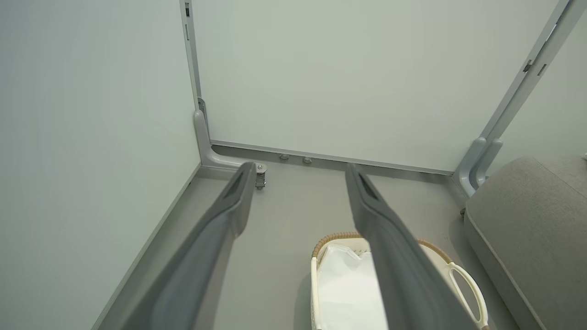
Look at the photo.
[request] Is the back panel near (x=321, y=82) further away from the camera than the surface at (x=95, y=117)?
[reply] Yes
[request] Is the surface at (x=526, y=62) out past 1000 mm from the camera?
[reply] No
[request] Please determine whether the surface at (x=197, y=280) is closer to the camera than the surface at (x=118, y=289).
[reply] Yes
